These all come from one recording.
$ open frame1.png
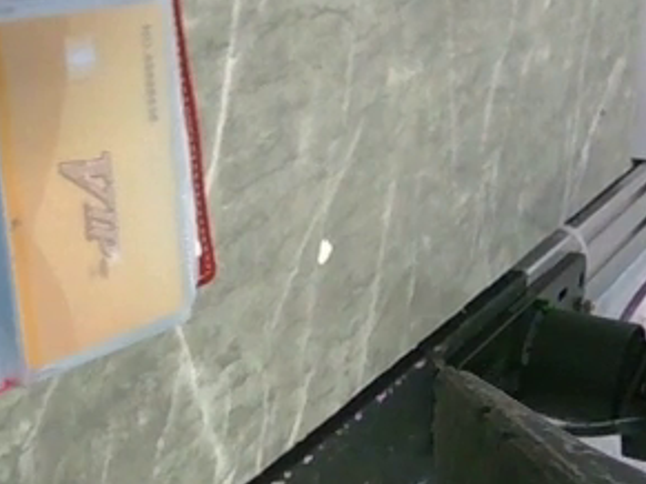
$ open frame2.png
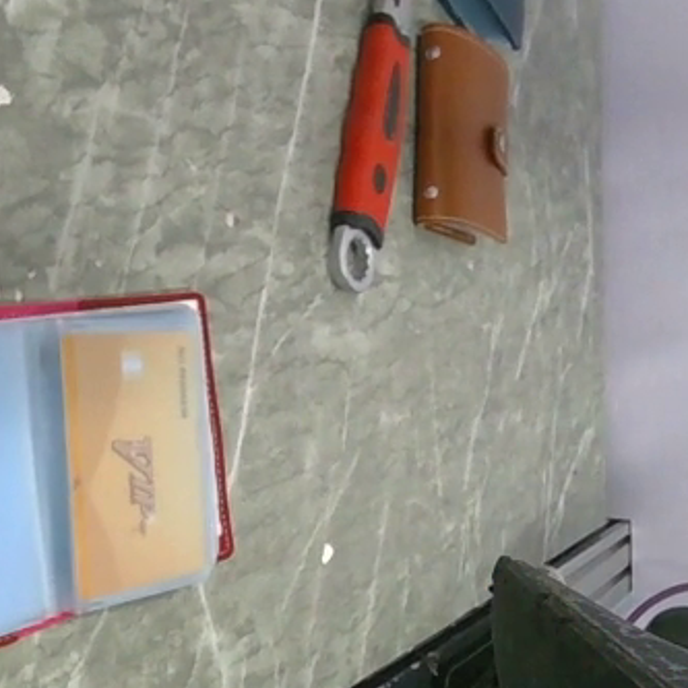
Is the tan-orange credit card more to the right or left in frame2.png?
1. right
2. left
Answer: 2. left
